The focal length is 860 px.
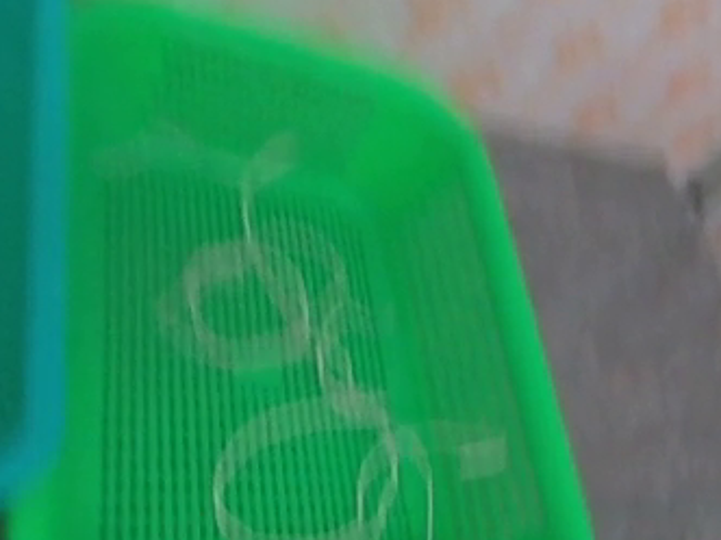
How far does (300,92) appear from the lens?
1.828 feet

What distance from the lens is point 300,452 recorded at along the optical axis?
0.477 metres

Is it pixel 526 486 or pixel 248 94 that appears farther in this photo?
pixel 248 94

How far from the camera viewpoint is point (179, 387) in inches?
18.50

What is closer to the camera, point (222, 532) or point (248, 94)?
point (222, 532)

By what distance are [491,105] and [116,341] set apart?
16.43 inches

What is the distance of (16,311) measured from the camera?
359mm

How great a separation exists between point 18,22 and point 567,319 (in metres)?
0.418

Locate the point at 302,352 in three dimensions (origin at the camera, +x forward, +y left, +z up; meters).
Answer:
(0.518, 0.033, -0.050)

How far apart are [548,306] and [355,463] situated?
0.785 ft

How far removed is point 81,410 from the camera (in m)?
0.437

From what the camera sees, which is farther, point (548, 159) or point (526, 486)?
point (548, 159)

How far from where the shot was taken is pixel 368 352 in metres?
0.540

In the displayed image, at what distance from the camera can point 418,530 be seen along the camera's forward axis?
480mm

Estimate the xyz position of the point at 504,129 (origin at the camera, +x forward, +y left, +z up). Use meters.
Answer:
(0.770, -0.131, 0.127)

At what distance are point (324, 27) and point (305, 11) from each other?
21 mm

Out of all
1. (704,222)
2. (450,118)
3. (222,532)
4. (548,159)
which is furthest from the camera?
(704,222)

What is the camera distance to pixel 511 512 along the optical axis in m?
0.444

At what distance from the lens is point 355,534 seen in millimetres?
462

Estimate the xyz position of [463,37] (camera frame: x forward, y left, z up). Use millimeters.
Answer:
(682, -83, 183)

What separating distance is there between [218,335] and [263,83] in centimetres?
16.1

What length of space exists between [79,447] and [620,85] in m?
0.566

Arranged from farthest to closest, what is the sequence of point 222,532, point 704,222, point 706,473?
1. point 704,222
2. point 706,473
3. point 222,532
